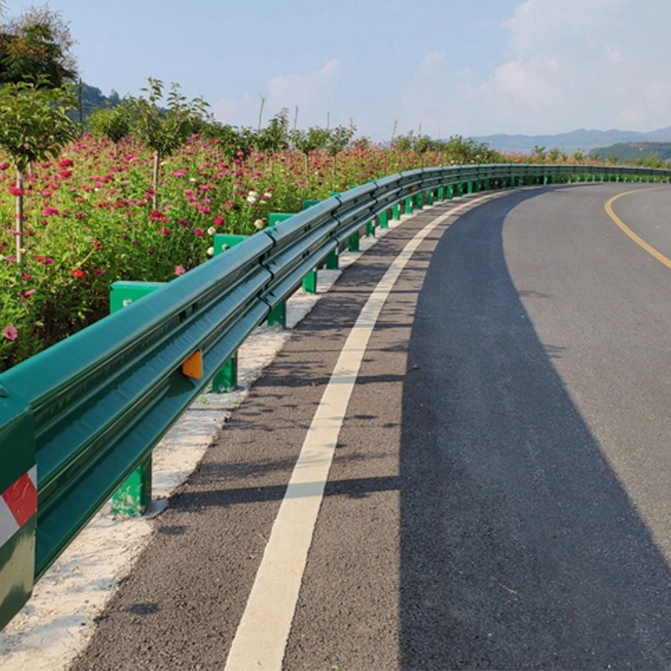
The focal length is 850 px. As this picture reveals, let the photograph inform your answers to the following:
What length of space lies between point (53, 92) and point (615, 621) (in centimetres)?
491

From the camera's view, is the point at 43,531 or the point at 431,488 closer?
the point at 43,531

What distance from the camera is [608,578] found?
9.50 ft

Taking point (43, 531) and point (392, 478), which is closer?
point (43, 531)

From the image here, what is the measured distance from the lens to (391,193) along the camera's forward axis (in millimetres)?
13477

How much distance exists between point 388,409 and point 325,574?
179cm

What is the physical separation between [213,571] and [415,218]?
13999 mm

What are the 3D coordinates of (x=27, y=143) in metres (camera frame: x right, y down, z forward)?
(-2.04, -1.27, 5.63)

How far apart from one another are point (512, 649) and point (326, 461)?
1.43 meters

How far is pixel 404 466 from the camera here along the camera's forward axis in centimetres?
375

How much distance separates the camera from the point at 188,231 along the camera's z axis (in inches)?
310

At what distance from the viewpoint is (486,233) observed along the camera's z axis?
1402 centimetres

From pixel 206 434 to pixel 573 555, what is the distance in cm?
177

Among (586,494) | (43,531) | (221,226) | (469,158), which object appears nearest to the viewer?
(43,531)

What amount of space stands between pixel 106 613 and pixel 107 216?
4917 mm

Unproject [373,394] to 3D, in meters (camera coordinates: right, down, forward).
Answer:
(0.21, 0.33, 4.76)

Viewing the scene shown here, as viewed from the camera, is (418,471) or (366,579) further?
(418,471)

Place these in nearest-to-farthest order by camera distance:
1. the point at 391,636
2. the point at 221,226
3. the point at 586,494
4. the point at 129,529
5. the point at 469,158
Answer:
the point at 391,636 < the point at 129,529 < the point at 586,494 < the point at 221,226 < the point at 469,158

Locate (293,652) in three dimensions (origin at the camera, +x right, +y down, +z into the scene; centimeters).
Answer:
(-12, 88, 237)

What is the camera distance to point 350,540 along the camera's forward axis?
303 cm

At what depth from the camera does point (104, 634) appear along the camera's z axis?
2396 millimetres

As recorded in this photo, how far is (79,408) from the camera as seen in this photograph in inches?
85.3

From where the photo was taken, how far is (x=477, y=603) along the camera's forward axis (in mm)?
2691
